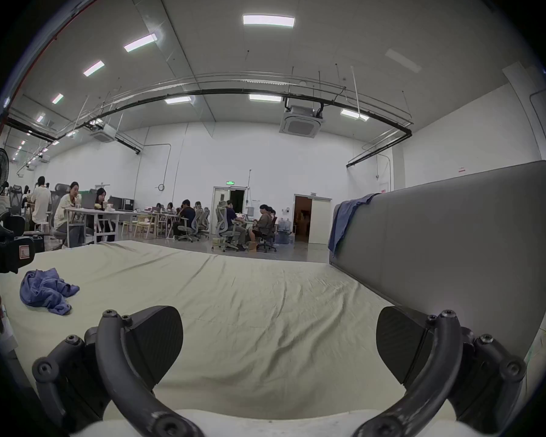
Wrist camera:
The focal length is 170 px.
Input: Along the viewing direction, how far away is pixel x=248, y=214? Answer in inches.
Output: 279.9
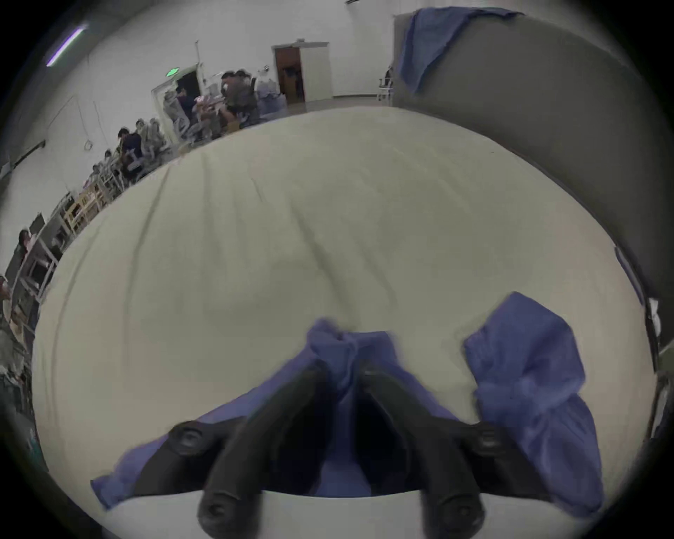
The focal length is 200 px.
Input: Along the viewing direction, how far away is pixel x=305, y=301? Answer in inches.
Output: 5.6
